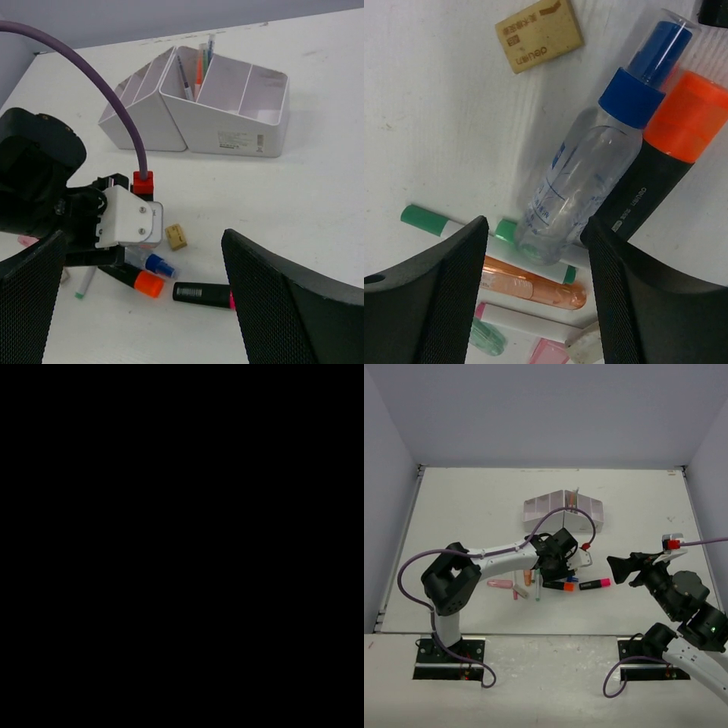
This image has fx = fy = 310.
how far r the fingers from the organiser at (199, 67)
Use cm. A rough figure will do. Tell me briefly.
Close to 36 cm.
